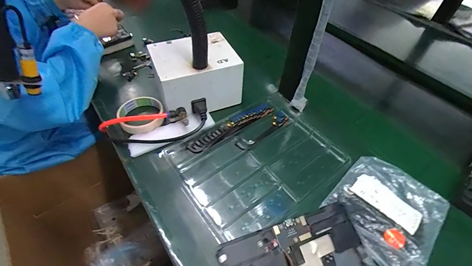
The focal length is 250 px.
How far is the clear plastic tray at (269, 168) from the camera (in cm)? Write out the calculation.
Edges: (197, 214), (333, 143)
True span ≈ 27.5 cm
Span in the image = √((333 - 197)² + (214 - 143)²) = 153 px
Depth = focal length × true span / span in the image = 250 × 27.5 / 153 = 44.9 cm
